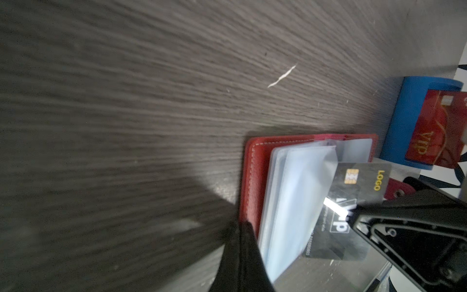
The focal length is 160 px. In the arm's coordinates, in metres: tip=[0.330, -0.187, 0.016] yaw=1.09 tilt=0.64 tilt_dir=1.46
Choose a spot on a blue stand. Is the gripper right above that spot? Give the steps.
Blue stand: at (404, 121)
Going straight down, the gripper lands at: (234, 233)
Error right in the image ≈ 0.247 m
Error up in the image ≈ 0.044 m
Image right, in the arm's axes = (cos(yaw), sin(yaw)) = (cos(1.09), sin(1.09)) = (0.462, 0.887)
Image up, in the arm's axes = (-sin(yaw), cos(yaw)) = (-0.887, 0.462)
Move = error right × image right + error up × image up = 0.247 × (0.462, 0.887) + 0.044 × (-0.887, 0.462) = (0.075, 0.239) m
Goal = tip + move = (0.330, -0.187) + (0.075, 0.239) = (0.405, 0.052) m
Length of the move = √(0.075² + 0.239²) = 0.250 m
Lined up (within 0.02 m)? 0.250 ≥ 0.02, so no
